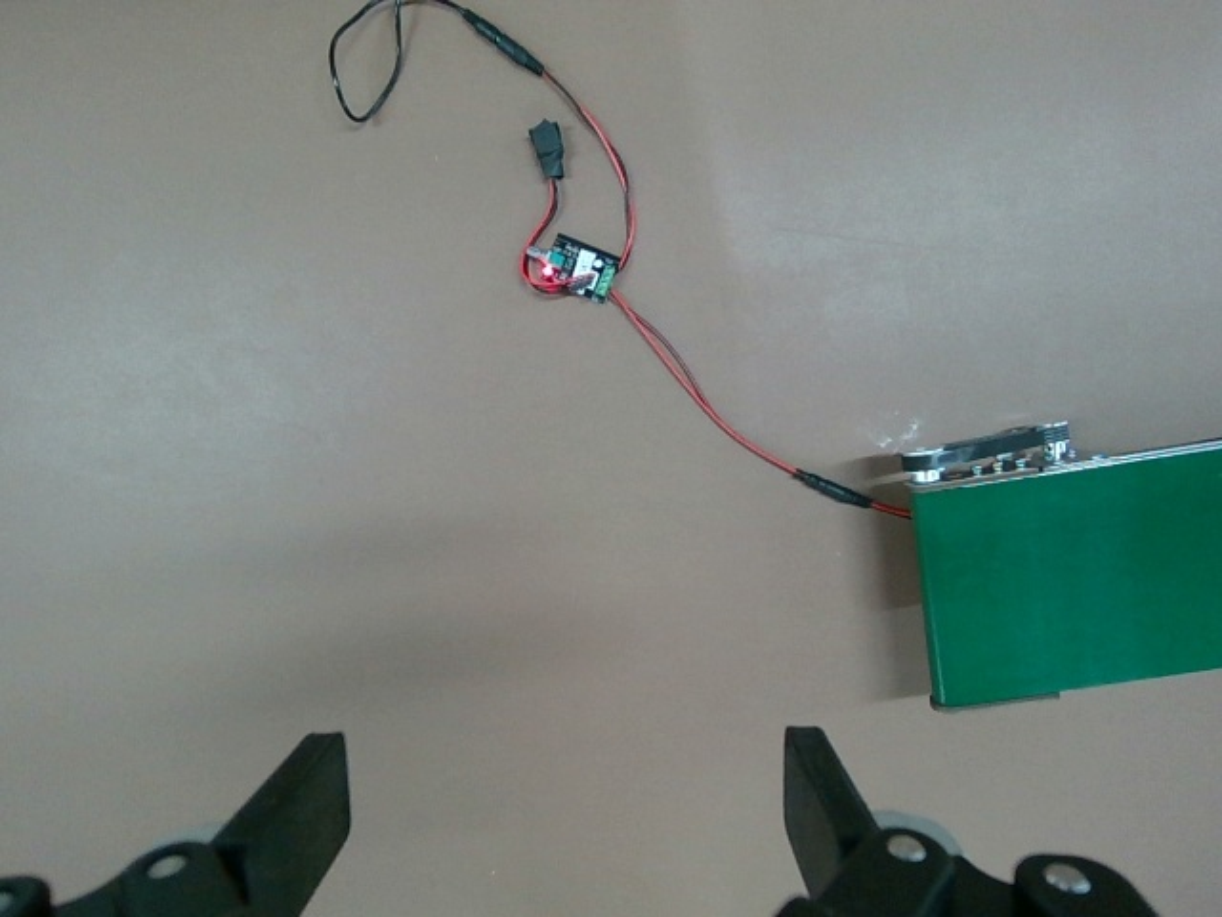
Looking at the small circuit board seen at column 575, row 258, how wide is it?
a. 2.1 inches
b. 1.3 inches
b
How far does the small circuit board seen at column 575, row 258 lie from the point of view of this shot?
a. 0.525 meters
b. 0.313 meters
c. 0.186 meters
a
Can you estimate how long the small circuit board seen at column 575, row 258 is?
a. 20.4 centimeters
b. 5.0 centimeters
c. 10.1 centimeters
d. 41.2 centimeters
b
